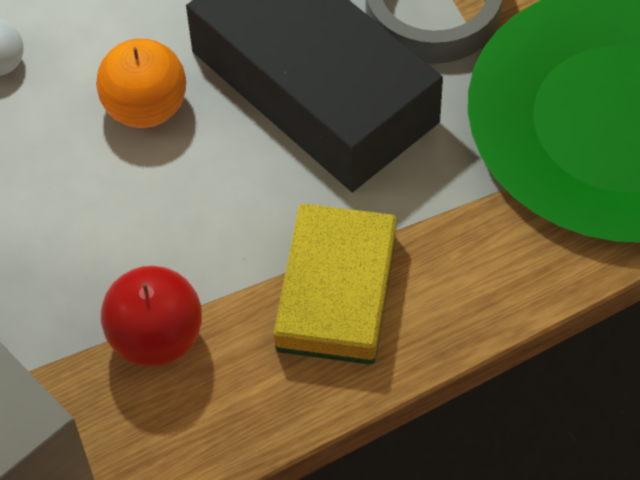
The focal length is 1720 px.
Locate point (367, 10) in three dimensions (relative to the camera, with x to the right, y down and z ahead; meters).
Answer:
(0.034, -0.163, 1.220)

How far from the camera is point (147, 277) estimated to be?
1.060 m

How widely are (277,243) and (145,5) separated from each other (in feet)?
0.737

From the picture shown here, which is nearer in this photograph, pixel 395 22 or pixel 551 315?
pixel 551 315

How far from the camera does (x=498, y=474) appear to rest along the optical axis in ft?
5.577

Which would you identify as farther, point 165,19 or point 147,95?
point 165,19

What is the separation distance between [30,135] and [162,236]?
126 millimetres

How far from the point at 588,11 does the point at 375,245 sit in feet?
0.826

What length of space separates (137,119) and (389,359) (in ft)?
0.781

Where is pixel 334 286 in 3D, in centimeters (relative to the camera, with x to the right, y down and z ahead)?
(0.9, 2.9, 109.0)

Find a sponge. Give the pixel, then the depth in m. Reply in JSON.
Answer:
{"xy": [335, 284], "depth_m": 1.090}

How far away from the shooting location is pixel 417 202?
3.777 ft

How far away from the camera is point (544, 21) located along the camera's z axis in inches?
47.70

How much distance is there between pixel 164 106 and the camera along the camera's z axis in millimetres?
1154

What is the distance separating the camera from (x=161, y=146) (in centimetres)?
117.9

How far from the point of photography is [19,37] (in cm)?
119.6

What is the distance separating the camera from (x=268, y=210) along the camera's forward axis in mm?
1150

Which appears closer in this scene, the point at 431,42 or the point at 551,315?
the point at 551,315
